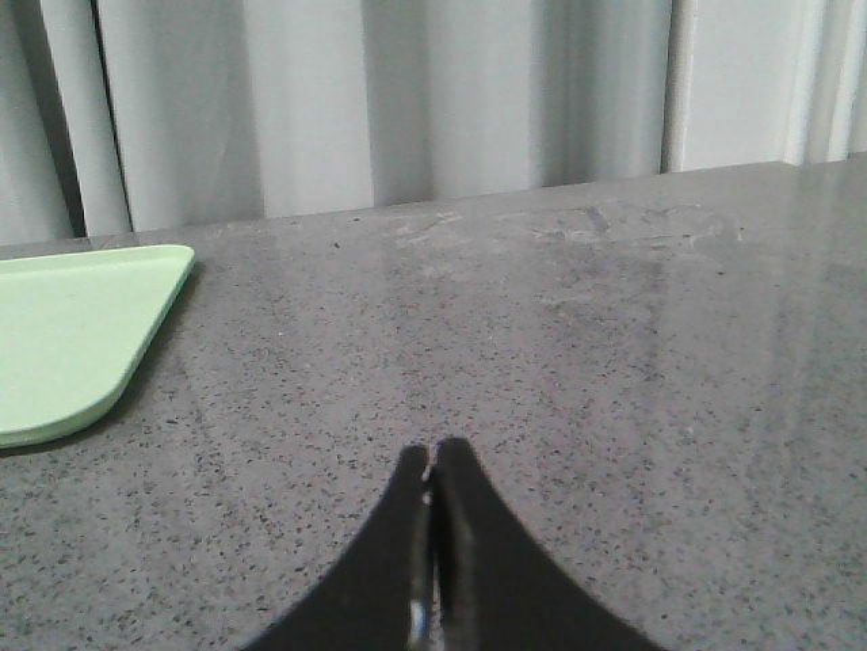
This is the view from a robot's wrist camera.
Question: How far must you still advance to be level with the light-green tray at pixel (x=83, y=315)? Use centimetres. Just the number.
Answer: 31.2

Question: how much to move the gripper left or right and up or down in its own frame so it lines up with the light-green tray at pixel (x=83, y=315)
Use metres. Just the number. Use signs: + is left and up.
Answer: [0.232, -0.087]

